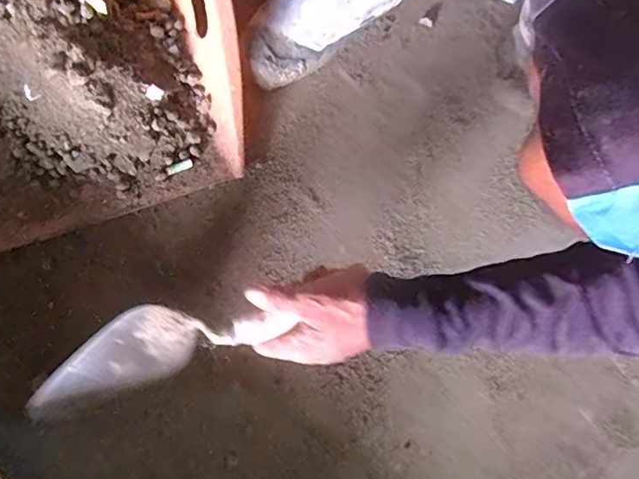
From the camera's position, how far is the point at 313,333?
0.426m

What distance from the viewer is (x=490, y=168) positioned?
64.2 cm

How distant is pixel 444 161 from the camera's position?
2.061 feet

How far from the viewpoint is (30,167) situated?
514mm

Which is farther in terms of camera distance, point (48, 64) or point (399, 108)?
point (399, 108)

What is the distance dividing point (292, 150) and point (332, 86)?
93 millimetres

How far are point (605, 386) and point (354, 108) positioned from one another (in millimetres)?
390

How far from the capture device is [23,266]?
1.661 feet

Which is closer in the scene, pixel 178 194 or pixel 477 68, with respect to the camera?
pixel 178 194

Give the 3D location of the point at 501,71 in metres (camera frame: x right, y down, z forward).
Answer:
(0.197, -0.192, 0.632)

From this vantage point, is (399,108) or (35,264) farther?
(399,108)

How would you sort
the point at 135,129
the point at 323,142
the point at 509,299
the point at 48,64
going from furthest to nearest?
the point at 323,142 → the point at 135,129 → the point at 48,64 → the point at 509,299

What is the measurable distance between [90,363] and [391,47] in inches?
19.31

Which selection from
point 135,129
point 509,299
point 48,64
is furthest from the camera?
point 135,129

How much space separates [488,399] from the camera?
0.593 metres

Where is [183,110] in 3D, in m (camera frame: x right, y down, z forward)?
(-0.153, -0.146, 0.556)

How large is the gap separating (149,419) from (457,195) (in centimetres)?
41.6

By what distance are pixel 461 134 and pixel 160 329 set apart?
1.330 ft

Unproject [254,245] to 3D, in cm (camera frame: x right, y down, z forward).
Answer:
(-7.4, 0.6, 57.1)

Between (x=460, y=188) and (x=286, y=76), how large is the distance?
23.4cm

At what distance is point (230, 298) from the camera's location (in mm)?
552

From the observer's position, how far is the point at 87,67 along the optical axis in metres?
0.479

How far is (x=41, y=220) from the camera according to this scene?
51.6 centimetres
